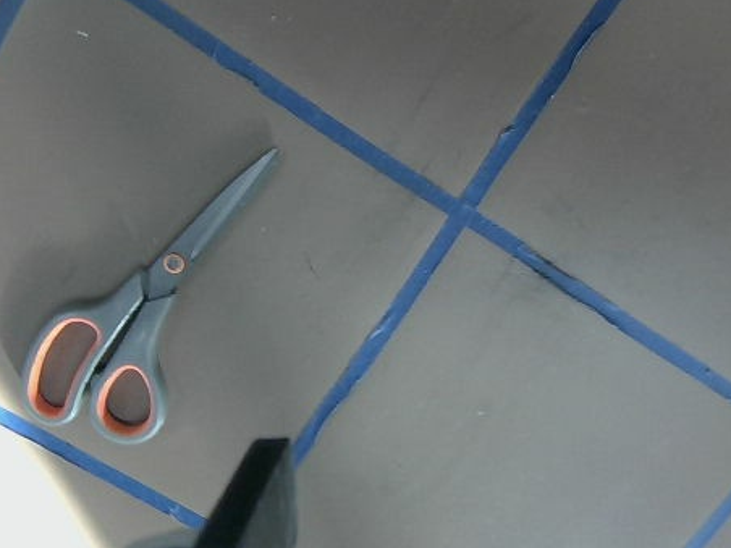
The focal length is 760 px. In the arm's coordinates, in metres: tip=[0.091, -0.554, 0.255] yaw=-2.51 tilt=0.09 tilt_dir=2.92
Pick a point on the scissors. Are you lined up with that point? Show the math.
Scissors: at (99, 345)
Spot straight below the gripper: (470, 208)
Gap right in the picture ≈ -0.197 m
Gap up in the picture ≈ -0.065 m
Picture right, in the arm's axes = (cos(yaw), sin(yaw)) = (cos(-2.51), sin(-2.51)) = (-0.807, -0.590)
Picture up, in the arm's axes = (-sin(yaw), cos(yaw)) = (0.590, -0.807)
Move = gap right × picture right + gap up × picture up = -0.197 × (-0.807, -0.590) + (-0.065) × (0.590, -0.807) = (0.121, 0.169) m
New position = tip + move = (0.091, -0.554) + (0.121, 0.169) = (0.212, -0.385) m
Distance to move = √(0.121² + 0.169²) = 0.208 m
Lined up (within 0.02 m)? 0.208 ≥ 0.02, so no
